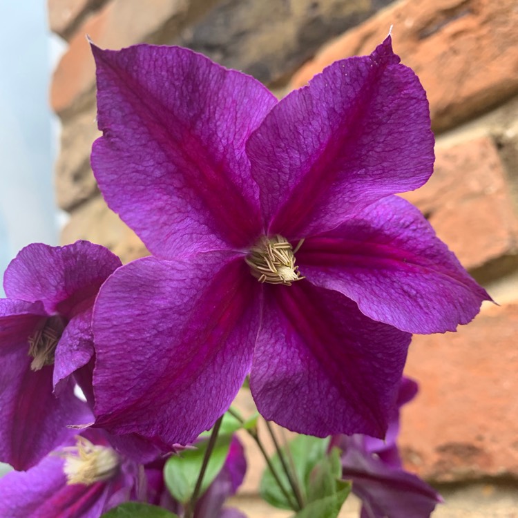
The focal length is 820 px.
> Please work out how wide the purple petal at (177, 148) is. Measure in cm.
5.3 centimetres
